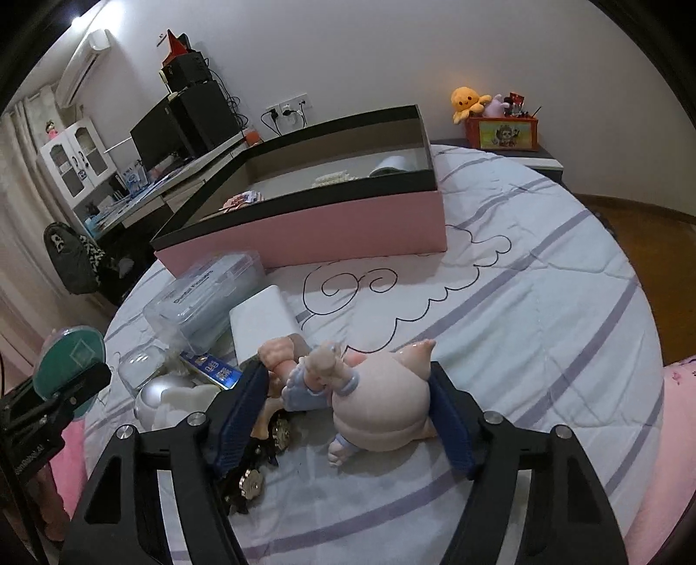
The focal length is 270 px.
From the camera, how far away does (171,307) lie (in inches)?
6.01

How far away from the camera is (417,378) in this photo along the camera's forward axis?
92 mm

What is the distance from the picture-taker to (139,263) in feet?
4.918

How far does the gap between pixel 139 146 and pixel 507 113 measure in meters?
2.081

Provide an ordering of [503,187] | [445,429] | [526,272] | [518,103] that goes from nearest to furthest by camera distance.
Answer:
[445,429], [526,272], [503,187], [518,103]

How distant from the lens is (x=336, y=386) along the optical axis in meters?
0.089

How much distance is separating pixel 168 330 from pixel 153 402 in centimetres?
5.3

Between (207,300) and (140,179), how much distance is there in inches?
87.79

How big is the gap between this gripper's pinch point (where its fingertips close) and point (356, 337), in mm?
22

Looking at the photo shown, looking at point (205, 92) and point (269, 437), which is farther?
point (205, 92)

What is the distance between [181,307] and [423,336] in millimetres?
145

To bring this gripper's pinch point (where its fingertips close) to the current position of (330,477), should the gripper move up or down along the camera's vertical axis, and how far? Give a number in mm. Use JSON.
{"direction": "down", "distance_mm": 41}

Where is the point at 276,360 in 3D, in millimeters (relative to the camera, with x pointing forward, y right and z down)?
(107, -27, 26)

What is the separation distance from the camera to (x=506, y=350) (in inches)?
4.26

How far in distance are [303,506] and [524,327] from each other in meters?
0.134

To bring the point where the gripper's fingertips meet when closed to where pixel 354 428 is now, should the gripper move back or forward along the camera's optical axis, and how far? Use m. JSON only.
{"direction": "back", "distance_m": 0.042}

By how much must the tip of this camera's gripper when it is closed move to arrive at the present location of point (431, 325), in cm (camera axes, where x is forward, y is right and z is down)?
(0.3, 4.5, -2.2)

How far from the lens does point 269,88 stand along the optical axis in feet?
3.368

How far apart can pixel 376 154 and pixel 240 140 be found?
3.890 feet

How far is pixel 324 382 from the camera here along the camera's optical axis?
9.1 cm

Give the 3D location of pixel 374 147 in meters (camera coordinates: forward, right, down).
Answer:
(0.314, 0.043, -0.198)

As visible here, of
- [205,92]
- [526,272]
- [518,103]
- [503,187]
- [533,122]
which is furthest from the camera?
[205,92]

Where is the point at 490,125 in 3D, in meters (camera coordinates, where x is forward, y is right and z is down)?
(0.803, 0.607, -0.703)

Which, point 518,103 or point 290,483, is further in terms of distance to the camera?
point 518,103

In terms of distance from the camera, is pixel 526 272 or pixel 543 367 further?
pixel 526 272

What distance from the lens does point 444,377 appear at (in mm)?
93

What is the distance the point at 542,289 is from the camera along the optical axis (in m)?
0.120
